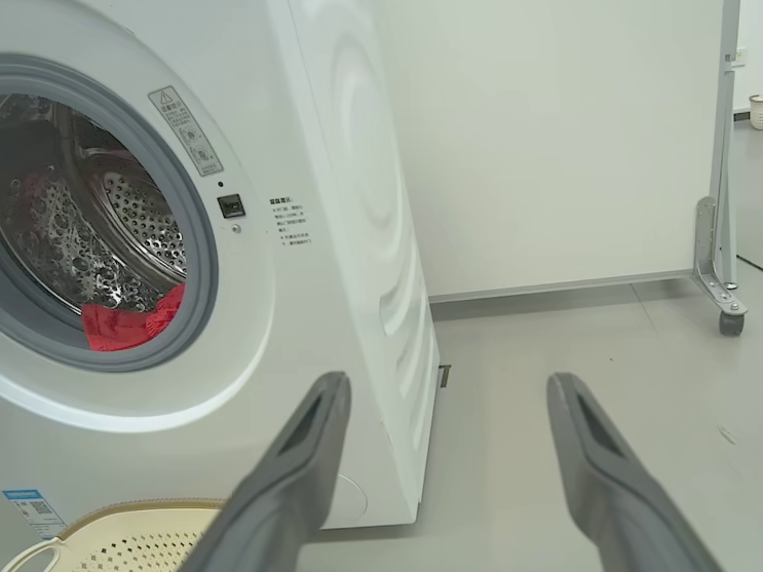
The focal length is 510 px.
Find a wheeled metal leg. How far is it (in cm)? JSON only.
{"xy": [719, 289], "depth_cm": 94.7}
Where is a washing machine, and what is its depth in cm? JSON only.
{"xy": [112, 83], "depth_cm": 41.1}
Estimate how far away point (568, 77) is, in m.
0.86
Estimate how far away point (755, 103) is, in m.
2.02
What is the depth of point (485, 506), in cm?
66.1
